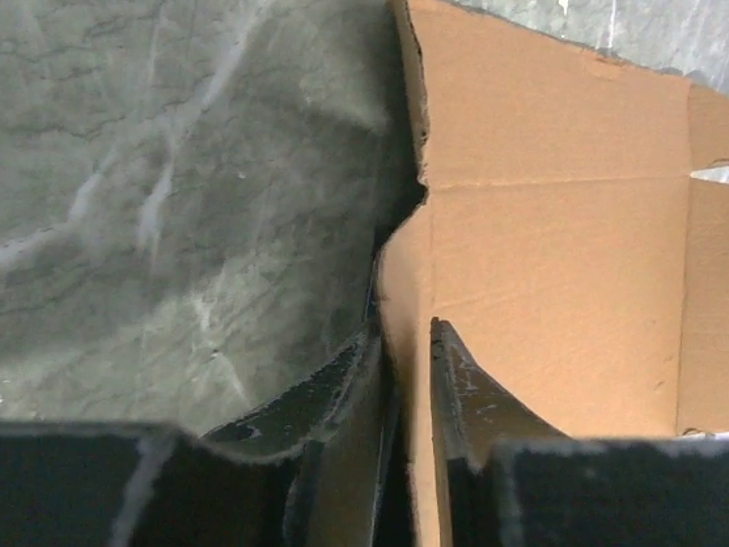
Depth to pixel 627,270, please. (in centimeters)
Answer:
28.9 centimeters
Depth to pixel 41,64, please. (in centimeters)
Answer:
11.9 centimeters
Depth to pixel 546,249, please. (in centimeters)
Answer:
23.4 centimeters
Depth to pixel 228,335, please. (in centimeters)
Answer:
17.1 centimeters
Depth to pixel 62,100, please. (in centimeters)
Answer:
12.4 centimeters
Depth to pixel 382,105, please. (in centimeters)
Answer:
18.1 centimeters
